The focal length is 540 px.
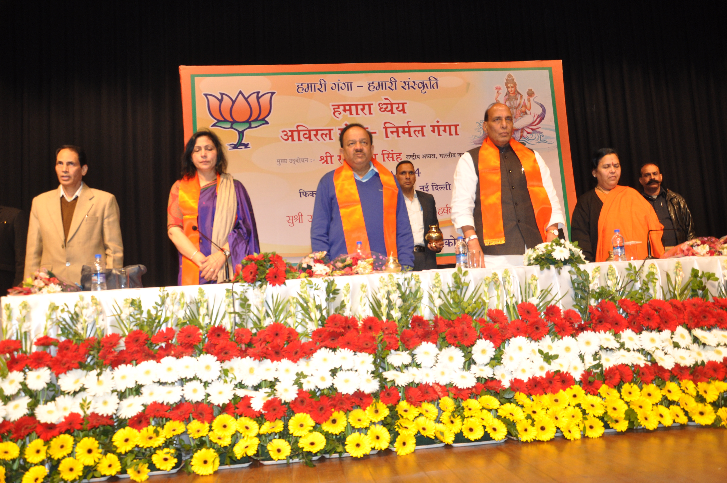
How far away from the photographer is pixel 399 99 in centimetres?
479

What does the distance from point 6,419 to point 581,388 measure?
2080mm

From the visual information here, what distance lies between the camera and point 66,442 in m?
1.84

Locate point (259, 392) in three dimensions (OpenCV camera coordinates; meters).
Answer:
(-0.38, 0.55, 1.95)

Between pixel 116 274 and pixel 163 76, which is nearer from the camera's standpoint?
pixel 116 274

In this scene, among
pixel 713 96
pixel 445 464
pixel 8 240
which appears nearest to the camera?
pixel 445 464

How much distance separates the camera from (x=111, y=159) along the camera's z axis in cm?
469

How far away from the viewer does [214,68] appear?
4.55 meters

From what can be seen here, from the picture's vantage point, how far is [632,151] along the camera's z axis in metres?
5.38

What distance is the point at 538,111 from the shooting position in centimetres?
489

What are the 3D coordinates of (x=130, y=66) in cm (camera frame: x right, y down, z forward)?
(-204, -153, 473)

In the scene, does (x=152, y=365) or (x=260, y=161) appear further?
(x=260, y=161)

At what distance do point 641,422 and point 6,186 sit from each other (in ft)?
16.0

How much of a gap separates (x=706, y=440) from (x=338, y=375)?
137cm

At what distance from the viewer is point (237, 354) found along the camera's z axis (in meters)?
1.98

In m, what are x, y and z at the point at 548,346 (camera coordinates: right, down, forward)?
(0.73, 0.41, 2.13)

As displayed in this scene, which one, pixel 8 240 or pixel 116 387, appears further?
pixel 8 240

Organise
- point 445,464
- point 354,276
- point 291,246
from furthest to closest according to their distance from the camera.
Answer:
point 291,246 > point 354,276 > point 445,464

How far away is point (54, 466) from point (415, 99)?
3.88 metres

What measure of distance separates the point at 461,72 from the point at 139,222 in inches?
124

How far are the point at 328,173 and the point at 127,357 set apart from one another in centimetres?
161

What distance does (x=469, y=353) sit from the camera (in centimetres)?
209

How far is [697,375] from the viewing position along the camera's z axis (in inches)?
85.5
